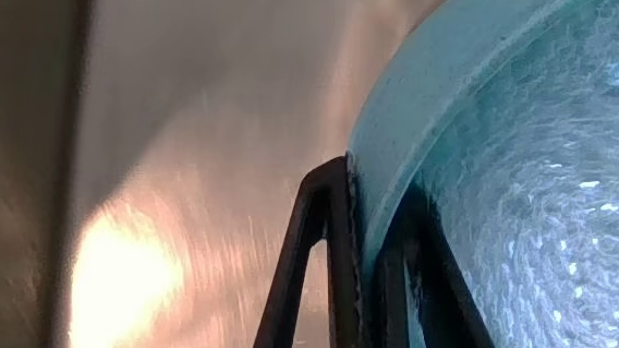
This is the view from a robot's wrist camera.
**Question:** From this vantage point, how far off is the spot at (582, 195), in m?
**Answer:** Roughly 0.143 m from the viewpoint.

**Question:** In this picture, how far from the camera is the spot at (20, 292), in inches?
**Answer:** Its depth is about 14.8 in.

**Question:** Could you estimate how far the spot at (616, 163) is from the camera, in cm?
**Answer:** It's roughly 14.2 cm from the lens.

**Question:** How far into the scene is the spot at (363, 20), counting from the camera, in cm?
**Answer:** The camera is 40.7 cm from the spot at (363, 20).

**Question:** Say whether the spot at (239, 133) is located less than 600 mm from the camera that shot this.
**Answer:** yes

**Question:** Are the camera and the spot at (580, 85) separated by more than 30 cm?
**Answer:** no

